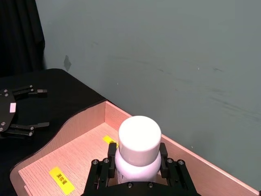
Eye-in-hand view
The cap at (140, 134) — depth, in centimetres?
12.1
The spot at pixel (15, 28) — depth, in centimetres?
75.9
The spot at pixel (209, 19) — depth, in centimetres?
29.5
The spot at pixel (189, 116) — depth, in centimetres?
38.8
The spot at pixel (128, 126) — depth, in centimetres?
12.9
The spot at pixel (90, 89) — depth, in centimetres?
64.5
